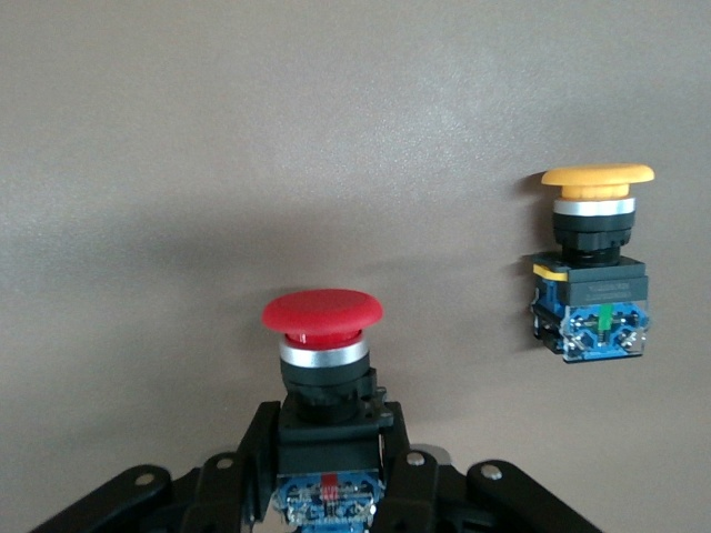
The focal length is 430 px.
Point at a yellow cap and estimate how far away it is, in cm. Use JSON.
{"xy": [593, 182], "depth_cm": 15.8}
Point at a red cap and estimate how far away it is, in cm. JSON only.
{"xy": [322, 319], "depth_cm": 12.7}
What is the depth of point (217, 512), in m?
0.089
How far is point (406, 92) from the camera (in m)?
0.174
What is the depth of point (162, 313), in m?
0.184
